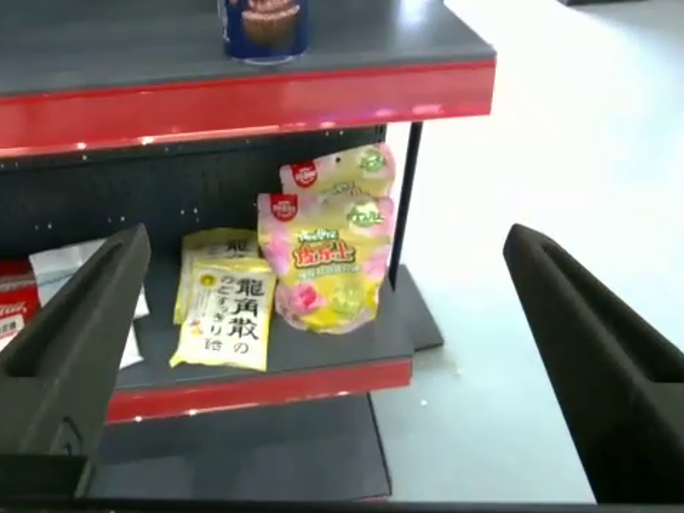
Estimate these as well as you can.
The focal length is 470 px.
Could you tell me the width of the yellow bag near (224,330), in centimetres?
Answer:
12.2
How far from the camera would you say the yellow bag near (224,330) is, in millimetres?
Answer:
664
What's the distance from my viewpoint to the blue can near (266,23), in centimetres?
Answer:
31.8
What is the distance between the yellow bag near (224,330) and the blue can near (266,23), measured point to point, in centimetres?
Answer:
44.0
